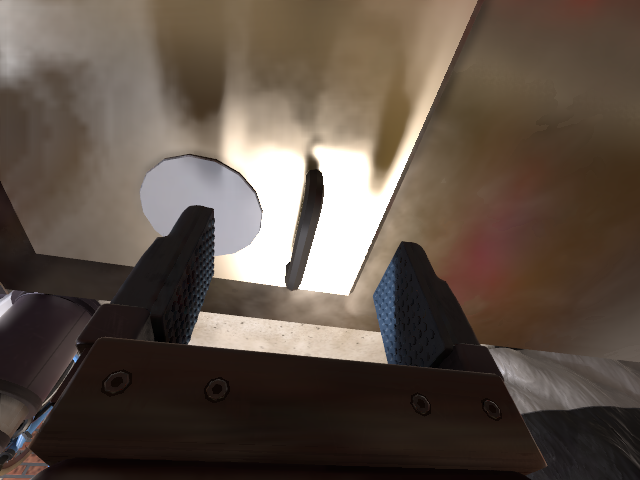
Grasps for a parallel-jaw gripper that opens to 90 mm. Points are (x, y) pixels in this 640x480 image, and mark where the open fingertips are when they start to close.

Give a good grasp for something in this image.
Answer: [[275, 224], [328, 233]]

